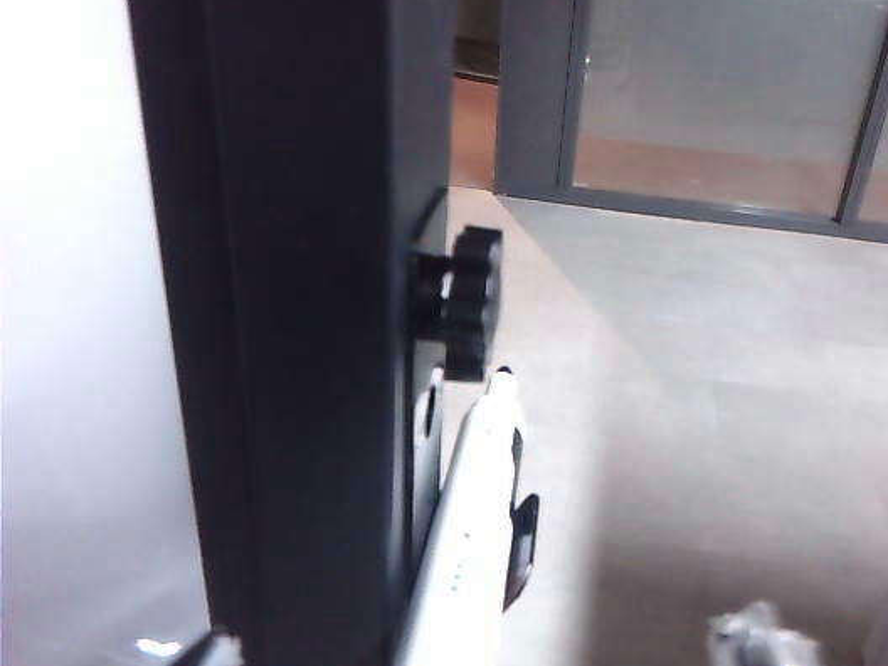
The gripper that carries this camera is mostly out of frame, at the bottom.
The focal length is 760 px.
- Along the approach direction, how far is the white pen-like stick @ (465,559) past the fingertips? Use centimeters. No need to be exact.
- 3 centimeters
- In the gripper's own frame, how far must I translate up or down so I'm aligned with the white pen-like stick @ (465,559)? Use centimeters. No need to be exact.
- 2 centimeters down
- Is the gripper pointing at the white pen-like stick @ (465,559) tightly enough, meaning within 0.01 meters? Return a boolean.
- false
